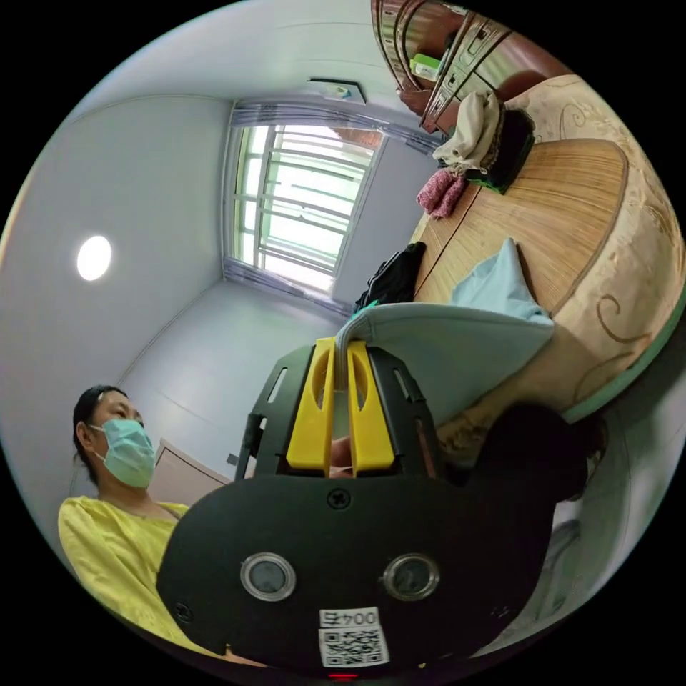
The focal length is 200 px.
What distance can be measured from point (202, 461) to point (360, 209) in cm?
458.9

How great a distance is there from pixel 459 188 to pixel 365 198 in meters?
2.19

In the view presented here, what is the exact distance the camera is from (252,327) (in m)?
3.67

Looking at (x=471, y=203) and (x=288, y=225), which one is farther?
(x=288, y=225)

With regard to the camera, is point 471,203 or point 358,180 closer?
point 471,203

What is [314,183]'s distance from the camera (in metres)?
2.72

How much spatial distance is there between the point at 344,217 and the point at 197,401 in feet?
12.93

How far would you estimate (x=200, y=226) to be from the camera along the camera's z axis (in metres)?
2.78

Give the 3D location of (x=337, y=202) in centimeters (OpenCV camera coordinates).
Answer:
(-12.9, -252.5, 290.7)

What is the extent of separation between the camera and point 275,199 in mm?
2996

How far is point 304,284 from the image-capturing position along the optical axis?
4.29 m

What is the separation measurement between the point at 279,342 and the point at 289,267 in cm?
172.5

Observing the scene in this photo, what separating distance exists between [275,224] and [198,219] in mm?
1555

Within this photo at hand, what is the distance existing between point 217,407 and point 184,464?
1.07 meters

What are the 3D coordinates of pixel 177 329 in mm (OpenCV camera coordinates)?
(-3345, -387, 3135)

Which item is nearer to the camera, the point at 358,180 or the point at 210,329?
the point at 358,180

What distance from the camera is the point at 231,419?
2.66 meters

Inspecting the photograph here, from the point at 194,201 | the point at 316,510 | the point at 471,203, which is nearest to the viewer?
the point at 316,510

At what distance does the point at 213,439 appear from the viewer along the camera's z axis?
2.42 meters

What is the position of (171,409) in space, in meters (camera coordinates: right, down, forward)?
(-2.817, 0.968, 2.398)

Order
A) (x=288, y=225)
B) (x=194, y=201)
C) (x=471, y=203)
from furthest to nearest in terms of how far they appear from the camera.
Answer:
(x=288, y=225)
(x=194, y=201)
(x=471, y=203)

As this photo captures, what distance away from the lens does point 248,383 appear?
3055mm

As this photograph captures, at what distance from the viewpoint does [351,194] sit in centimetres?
276.5
